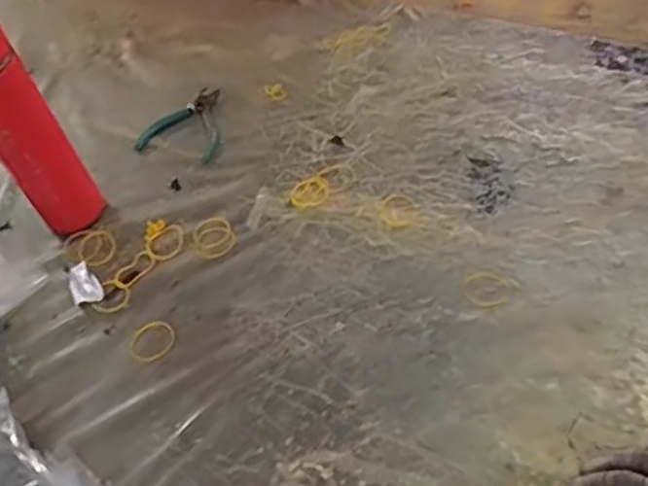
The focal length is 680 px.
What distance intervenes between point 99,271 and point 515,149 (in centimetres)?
44.5

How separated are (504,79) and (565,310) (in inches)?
12.56

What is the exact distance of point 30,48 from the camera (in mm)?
913

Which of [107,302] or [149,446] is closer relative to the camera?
[149,446]

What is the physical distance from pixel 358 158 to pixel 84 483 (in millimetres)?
409

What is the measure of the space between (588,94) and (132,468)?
1.975ft

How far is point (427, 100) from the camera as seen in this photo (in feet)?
2.54

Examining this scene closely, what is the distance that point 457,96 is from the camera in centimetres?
78.1

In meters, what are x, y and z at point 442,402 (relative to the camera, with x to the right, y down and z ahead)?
(0.095, 0.129, 0.546)

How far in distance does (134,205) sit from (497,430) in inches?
17.07

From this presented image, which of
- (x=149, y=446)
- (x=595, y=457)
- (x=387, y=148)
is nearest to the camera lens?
(x=595, y=457)

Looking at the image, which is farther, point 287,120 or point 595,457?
point 287,120

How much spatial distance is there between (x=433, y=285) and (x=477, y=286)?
39 millimetres

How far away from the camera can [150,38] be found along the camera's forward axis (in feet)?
3.02

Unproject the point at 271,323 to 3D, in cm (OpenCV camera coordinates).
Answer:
(-4.7, 7.3, 61.5)

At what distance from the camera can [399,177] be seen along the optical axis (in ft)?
2.32

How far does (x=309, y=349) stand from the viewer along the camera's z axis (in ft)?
1.95

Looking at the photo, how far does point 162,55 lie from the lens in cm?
88.9

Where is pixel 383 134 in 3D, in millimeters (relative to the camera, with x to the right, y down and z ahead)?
(66, -119, 745)

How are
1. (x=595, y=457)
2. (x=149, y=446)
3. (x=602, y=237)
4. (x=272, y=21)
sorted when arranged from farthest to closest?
(x=272, y=21)
(x=602, y=237)
(x=149, y=446)
(x=595, y=457)

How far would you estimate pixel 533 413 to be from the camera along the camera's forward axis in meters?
0.53

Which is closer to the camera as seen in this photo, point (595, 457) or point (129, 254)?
point (595, 457)

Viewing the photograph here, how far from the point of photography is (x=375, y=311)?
61.0 cm
